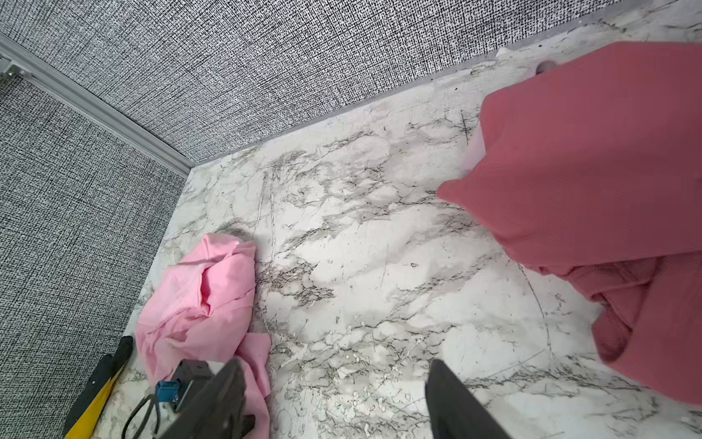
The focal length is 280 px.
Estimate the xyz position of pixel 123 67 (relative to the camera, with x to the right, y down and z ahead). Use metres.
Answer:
(-0.466, -0.292, 0.545)

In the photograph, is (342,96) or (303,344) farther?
(342,96)

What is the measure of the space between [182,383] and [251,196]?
0.374 metres

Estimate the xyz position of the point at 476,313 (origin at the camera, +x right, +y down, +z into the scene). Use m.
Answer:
(0.123, 0.087, 0.283)

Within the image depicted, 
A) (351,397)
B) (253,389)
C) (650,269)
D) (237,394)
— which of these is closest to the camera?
(237,394)

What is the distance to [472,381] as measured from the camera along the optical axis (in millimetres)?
262

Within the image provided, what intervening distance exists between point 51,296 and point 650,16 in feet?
3.422

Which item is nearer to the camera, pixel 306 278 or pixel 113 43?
pixel 306 278

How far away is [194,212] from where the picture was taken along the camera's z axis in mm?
660

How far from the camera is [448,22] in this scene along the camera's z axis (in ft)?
1.342

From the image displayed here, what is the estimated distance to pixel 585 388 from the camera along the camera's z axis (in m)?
0.226

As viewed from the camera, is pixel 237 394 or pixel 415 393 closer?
pixel 237 394

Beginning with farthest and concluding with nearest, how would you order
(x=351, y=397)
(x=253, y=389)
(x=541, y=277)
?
(x=253, y=389)
(x=351, y=397)
(x=541, y=277)

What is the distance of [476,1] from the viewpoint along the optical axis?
1.257 feet

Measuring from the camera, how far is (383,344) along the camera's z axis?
1.028ft

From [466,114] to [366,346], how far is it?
0.308 meters

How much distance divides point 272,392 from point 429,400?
0.330m

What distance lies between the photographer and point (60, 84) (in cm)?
57.3

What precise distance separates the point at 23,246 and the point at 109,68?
379 millimetres

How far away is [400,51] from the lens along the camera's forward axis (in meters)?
0.453

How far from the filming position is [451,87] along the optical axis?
414 millimetres

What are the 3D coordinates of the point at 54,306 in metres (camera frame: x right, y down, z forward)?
(-0.626, 0.172, 0.555)

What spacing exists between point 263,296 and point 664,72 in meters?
0.459
